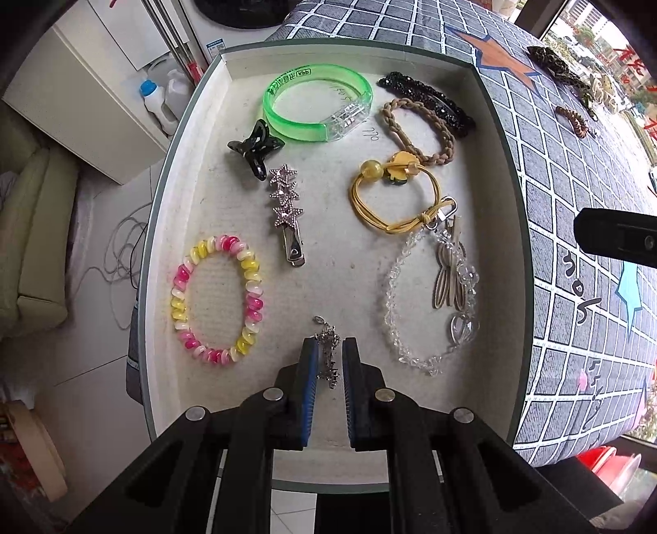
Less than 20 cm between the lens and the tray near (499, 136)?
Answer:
Yes
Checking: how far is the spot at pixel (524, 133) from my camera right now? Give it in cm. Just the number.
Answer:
15.9
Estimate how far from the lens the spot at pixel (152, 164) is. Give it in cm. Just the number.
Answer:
75.6
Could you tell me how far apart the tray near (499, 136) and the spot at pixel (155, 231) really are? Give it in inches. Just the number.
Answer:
8.8
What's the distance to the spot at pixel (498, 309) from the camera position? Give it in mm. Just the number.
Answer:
133
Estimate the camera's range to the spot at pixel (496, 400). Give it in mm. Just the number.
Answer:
121
